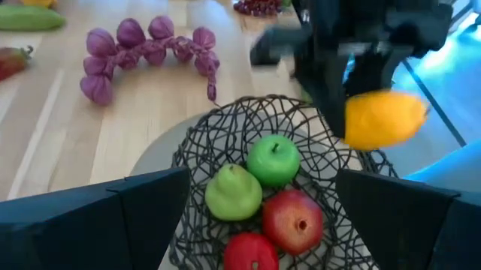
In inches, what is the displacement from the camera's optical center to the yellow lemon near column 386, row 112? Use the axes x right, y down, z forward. (4.8, -0.8, 8.0)
